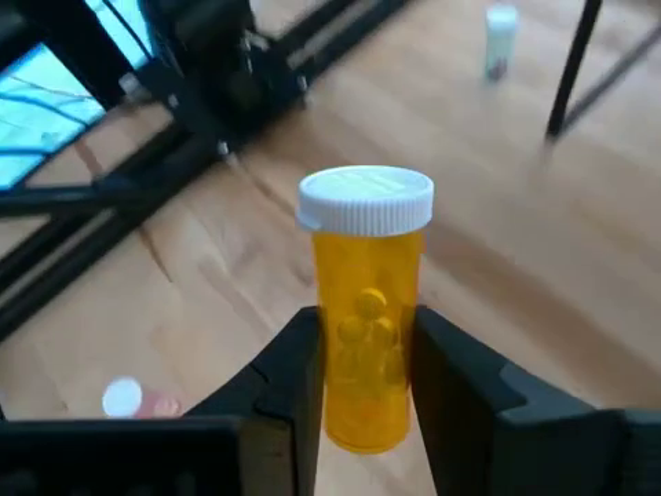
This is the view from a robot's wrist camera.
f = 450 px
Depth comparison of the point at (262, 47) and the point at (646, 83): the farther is the point at (262, 47).
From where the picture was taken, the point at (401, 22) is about forty-nine centimetres away.
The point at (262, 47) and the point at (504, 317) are thirty-five centimetres apart.
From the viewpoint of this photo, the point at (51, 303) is forty-three centimetres away.
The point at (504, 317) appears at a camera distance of thirty-three centimetres.
